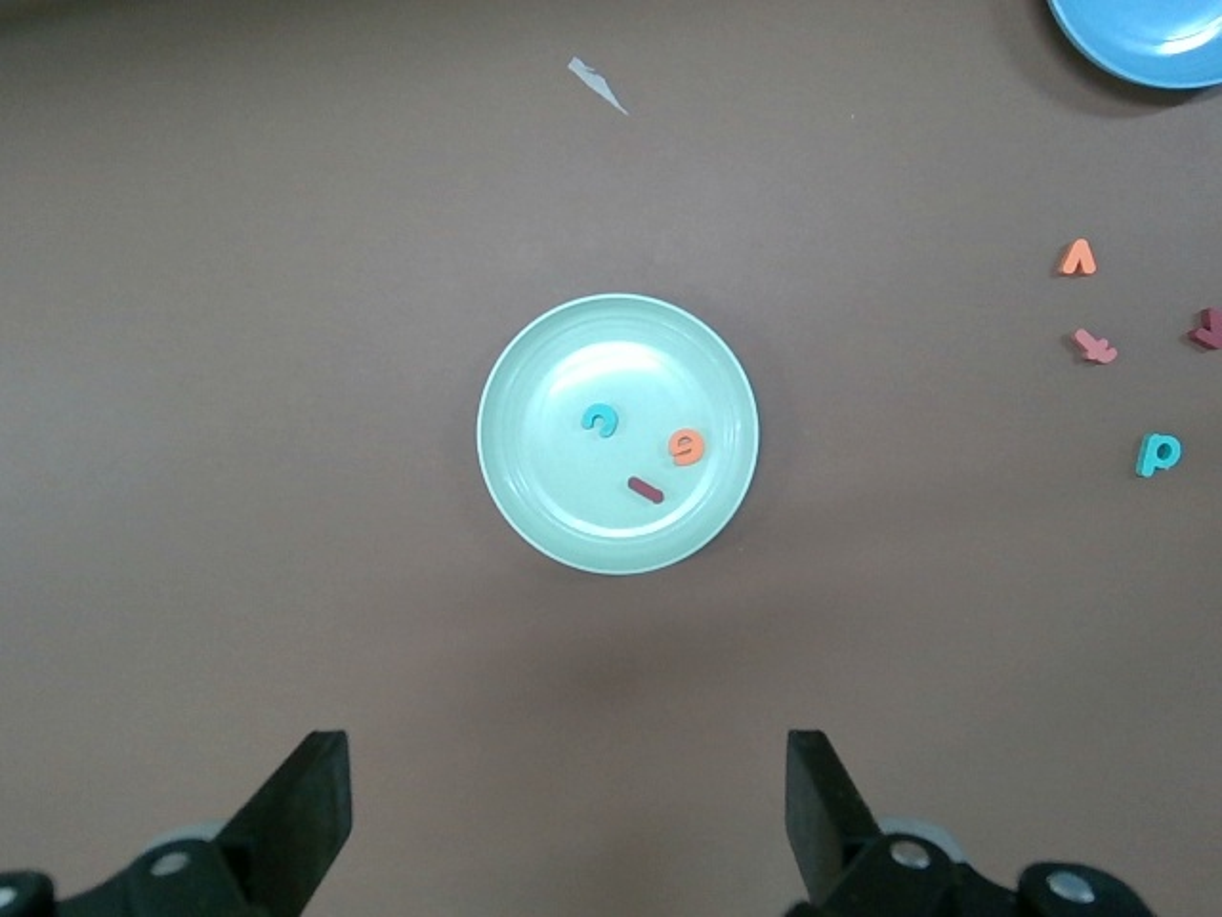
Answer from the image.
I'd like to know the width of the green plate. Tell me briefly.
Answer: Side to side, the width of the green plate is about 7.7 inches.
